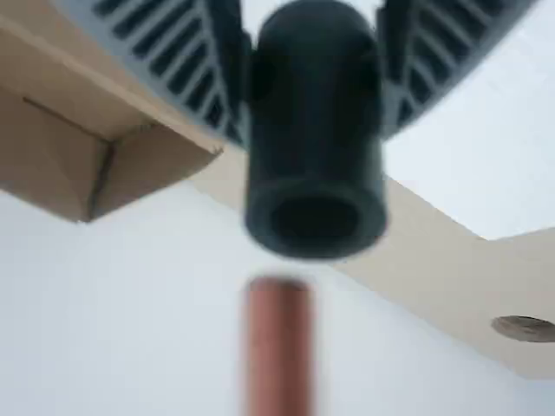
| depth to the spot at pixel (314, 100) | 125 millimeters |
